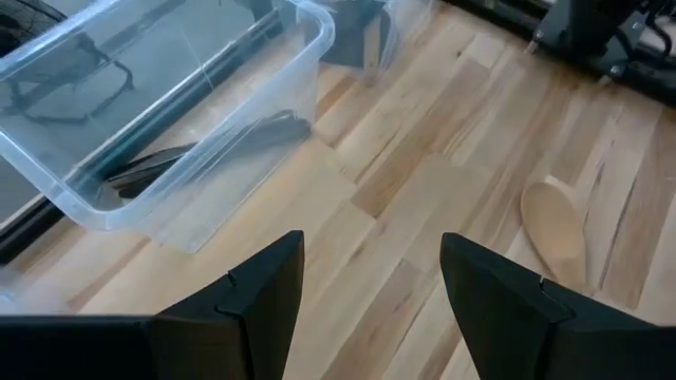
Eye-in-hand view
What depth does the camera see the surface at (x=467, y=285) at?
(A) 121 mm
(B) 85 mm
B
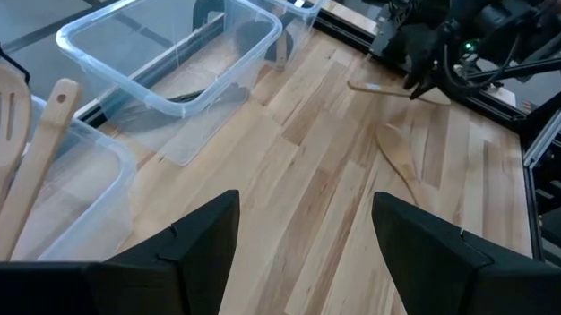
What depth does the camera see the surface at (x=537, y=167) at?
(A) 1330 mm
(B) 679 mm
B
